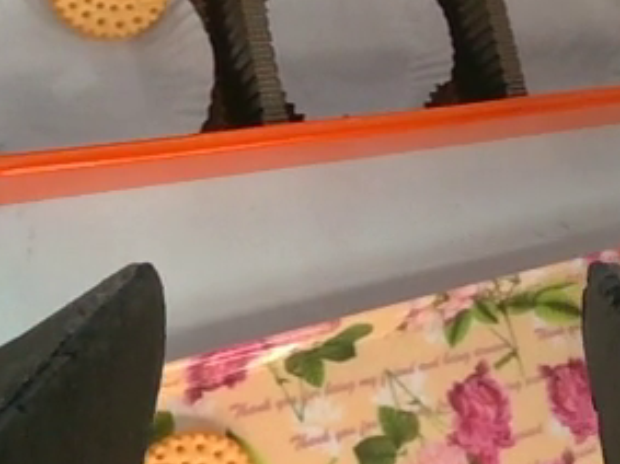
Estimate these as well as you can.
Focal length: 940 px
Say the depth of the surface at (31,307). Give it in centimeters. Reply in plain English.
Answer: In camera coordinates, the surface at (31,307) has a depth of 34.4 cm.
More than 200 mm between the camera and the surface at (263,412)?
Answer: Yes
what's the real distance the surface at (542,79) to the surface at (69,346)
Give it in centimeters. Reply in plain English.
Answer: The direct distance between the surface at (542,79) and the surface at (69,346) works out to 34.6 cm.
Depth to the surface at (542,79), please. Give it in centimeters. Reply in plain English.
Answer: The surface at (542,79) has a depth from the camera of 41.8 cm.
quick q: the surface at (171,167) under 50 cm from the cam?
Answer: Yes
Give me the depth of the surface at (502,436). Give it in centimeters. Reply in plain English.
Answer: The distance from the camera to the surface at (502,436) is 38.8 cm.
